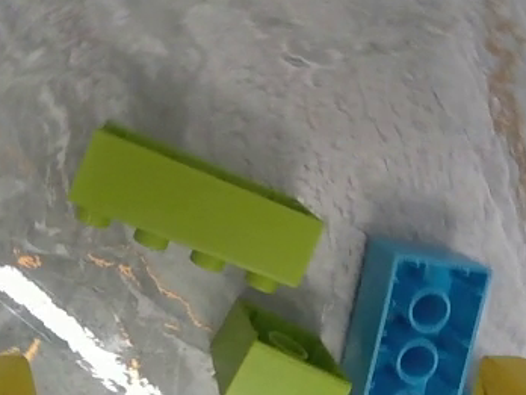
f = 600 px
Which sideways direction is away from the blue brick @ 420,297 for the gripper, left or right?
left
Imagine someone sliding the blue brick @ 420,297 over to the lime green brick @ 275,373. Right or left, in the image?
left
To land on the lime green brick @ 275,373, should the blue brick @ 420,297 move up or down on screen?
down
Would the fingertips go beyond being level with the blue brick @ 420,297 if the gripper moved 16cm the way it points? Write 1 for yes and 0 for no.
1
